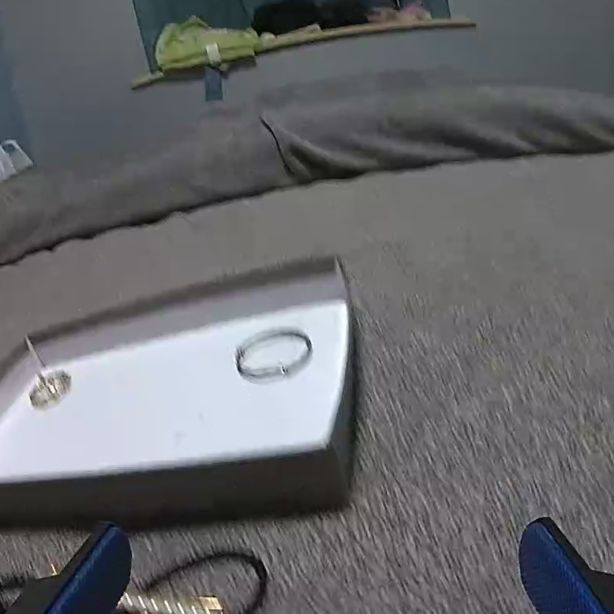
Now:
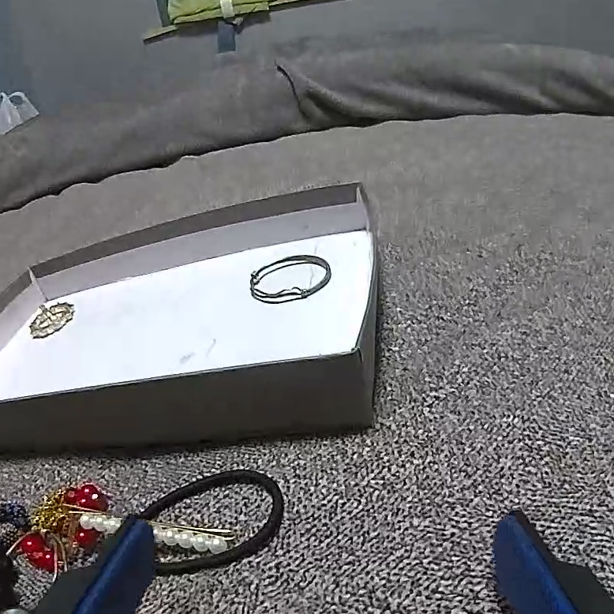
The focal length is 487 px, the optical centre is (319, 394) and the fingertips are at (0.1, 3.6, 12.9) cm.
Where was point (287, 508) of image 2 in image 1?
[270, 583]
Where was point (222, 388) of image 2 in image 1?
[209, 477]
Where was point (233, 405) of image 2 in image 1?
[221, 487]
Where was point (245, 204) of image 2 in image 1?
[228, 279]
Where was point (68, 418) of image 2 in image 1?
[69, 496]
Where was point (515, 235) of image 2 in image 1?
[488, 298]
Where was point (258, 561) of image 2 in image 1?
out of view
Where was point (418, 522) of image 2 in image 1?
[386, 596]
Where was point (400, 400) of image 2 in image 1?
[373, 478]
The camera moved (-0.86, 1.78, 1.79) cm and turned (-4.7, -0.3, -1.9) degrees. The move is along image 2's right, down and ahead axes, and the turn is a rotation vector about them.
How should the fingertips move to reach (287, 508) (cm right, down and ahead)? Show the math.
In image 1: (270, 583)
Lens distortion: too large to triangulate
Depth ≈ 15.9 cm
Right of the camera = (x - centre x) × depth / focal length = (287 - 319) × 15.9 / 487 = -1.0 cm
Down from the camera = (y - centre y) × depth / focal length = (508 - 394) × 15.9 / 487 = 3.7 cm
From the fingertips = (right, down, depth) - fingertips = (-1.0, 3.7, 15.9) - (0.1, 3.6, 12.9) = (-1.1, 0.1, 3.0) cm
Between the fingers? no
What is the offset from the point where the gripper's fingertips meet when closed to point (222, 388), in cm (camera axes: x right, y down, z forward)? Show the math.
In image 1: (209, 477)
Lens distortion: small
Without the rotation = (209, 477) rotated by (4.7, 0.3, 1.9) degrees = (211, 433)
Shift in y = 433 - 388 = 45 px
Pixels from centre = 433 - 394 = 39 px
Depth = (focal length × move down - pixels from centre × move ahead) / shift = (487 × 1.78 - 39 × 1.79) / 45 = (866.86 - 69.81) / 45 = 797.05 / 45 = 17.7 cm
Right of the camera = (x - centre x) × depth / focal length = (222 - 319) × 17.7 / 487 = -3.5 cm
Down from the camera = (y - centre y) × depth / focal length = (388 - 394) × 17.7 / 487 = -0.2 cm
From the fingertips = (right, down, depth) - fingertips = (-3.5, -0.2, 17.7) - (0.1, 3.6, 12.9) = (-3.6, -3.8, 4.8) cm
Between the fingers? no
